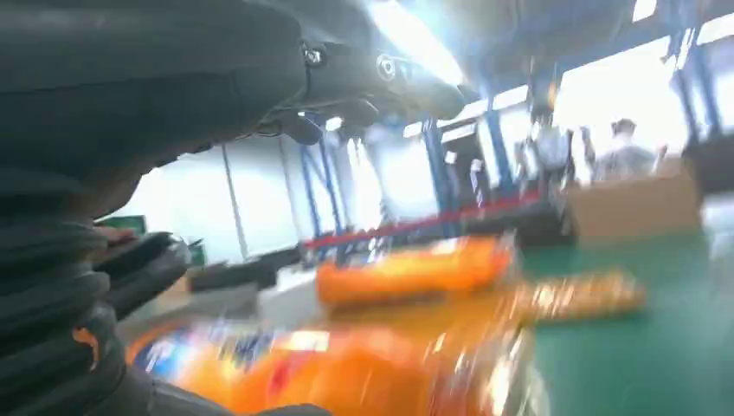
How far away does the spot at (679, 179) sit from the point where this was shot?
Roughly 713 millimeters.
How far away does the spot at (652, 191) sit from the point where this was shot?
Roughly 732 millimeters.
How far away does the spot at (486, 282) sit from the point where this was shot?
Roughly 519 millimeters.
How far away does the spot at (658, 188) sit from the point where this was shot?
Roughly 728 millimeters.
How far away does the spot at (660, 192) sit from the point where this was shot?
Roughly 726 millimeters.
How far away does the spot at (577, 204) sit from the point where this was shot?
Roughly 791 millimeters.
Depth reading at the spot at (599, 198)?
It's roughly 773 millimeters from the lens.
Next, the distance between the spot at (658, 188) and the spot at (486, 282).
Roughly 482 millimeters in a straight line.
